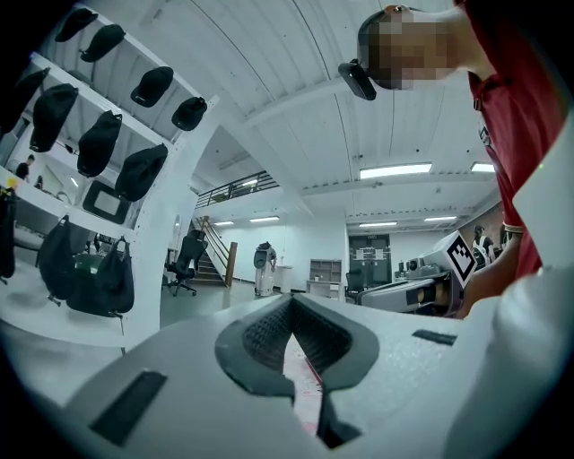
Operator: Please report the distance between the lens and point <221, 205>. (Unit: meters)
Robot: 4.465
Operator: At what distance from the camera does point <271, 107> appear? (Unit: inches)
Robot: 52.4
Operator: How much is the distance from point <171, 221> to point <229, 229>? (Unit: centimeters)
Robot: 460.2
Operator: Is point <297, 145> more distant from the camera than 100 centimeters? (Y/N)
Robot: Y.
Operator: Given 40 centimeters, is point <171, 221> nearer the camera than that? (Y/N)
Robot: N.
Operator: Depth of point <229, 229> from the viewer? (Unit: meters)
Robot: 5.158
